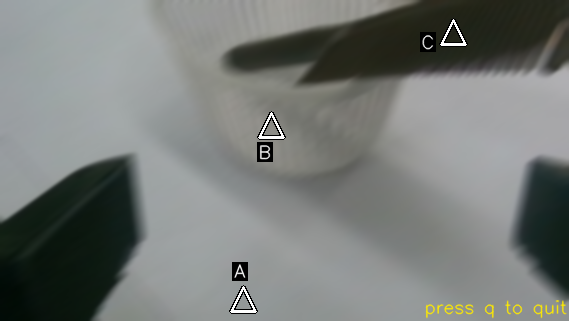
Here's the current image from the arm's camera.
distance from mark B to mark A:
3.7 inches
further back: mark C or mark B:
mark B
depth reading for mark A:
8.1 inches
